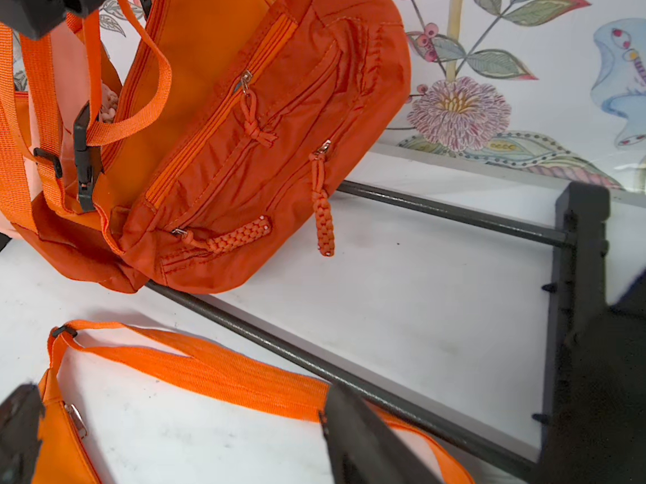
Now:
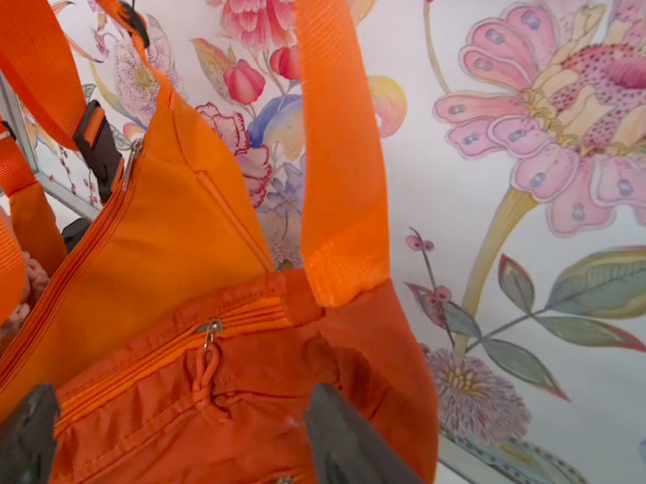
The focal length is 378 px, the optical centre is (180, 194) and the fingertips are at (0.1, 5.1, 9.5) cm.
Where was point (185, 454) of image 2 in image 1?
[257, 175]
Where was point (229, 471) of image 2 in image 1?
[289, 167]
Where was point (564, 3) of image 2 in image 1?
out of view
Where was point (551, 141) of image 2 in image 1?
out of view
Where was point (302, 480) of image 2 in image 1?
[337, 134]
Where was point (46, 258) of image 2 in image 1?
[111, 87]
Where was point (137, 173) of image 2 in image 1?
out of view
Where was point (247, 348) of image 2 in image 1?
[273, 74]
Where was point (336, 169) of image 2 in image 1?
out of view
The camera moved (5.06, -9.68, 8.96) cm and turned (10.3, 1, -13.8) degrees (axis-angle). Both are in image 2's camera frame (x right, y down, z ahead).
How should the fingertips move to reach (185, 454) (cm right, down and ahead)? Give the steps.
In image 1: (257, 175)
Lens distortion: small, but non-square pixels can throw off triangulation
Depth by eye: about 24.1 cm
Right of the camera: about 0.3 cm
Down from the camera: about 15.5 cm
From the fingertips = (right, down, depth) - fingertips = (0.3, 15.5, 24.1) - (0.1, 5.1, 9.5) = (0.2, 10.4, 14.6) cm
Would the fingertips close on that exact spot? no
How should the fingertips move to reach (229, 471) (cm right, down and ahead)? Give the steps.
In image 1: (289, 167)
Lens distortion: small, but non-square pixels can throw off triangulation
Depth by eye: about 22.8 cm
Right of the camera: about 3.0 cm
Down from the camera: about 15.7 cm
From the fingertips = (right, down, depth) - fingertips = (3.0, 15.7, 22.8) - (0.1, 5.1, 9.5) = (2.9, 10.6, 13.3) cm
Would the fingertips close on that exact spot? no
